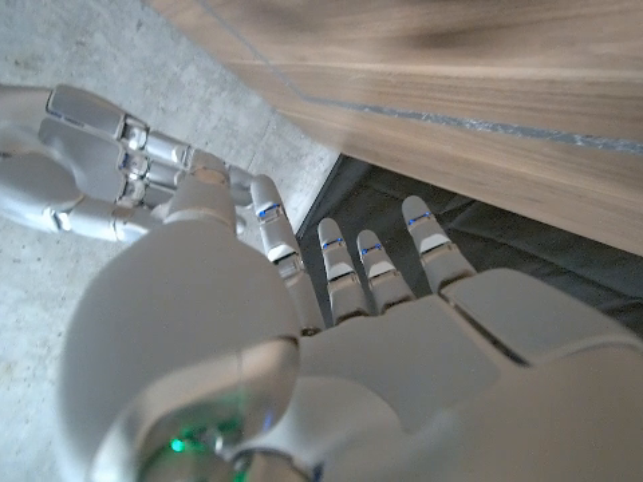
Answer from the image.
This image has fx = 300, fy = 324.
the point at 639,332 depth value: 38.9 cm.
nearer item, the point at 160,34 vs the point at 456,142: The point at 456,142.
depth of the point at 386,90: 35.4 cm.
